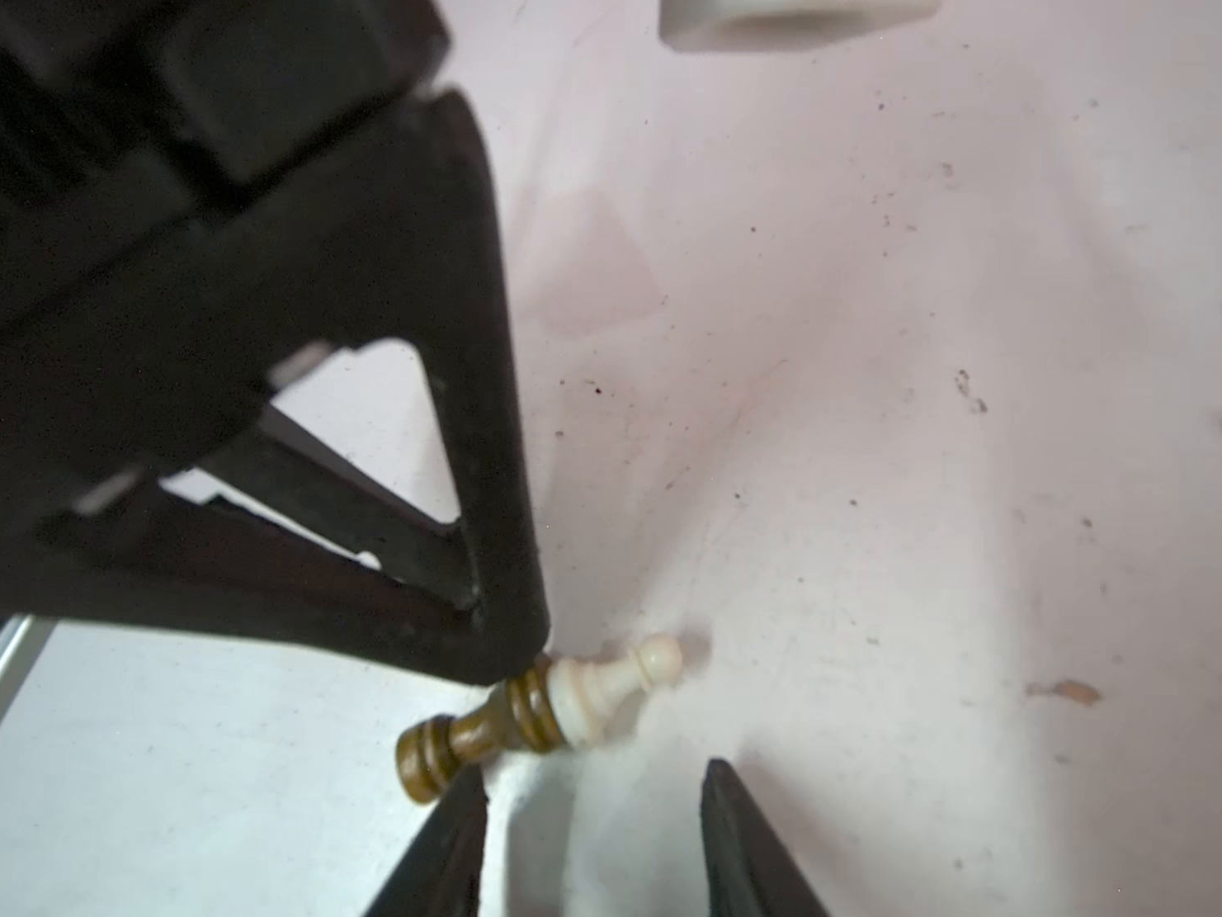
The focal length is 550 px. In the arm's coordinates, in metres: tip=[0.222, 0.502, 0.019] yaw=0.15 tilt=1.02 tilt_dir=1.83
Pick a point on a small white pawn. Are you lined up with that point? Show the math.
Small white pawn: at (588, 688)
Spot straight below the gripper: (610, 795)
Gap right in the picture ≈ -0.003 m
Gap up in the picture ≈ 0.017 m
Picture right, in the arm's axes = (cos(yaw), sin(yaw)) = (cos(0.15), sin(0.15)) = (0.989, 0.149)
Picture up, in the arm's axes = (-sin(yaw), cos(yaw)) = (-0.149, 0.989)
Move = gap right * picture right + gap up * picture up = -0.003 * (0.989, 0.149) + 0.017 * (-0.149, 0.989) = (-0.005, 0.016) m
Goal = tip + move = (0.222, 0.502) + (-0.005, 0.016) = (0.217, 0.518) m
Distance to move = sqrt((-0.005)^2 + 0.016^2) = 0.017 m
Lined up (within 0.02 m)? 0.017 < 0.02, so yes
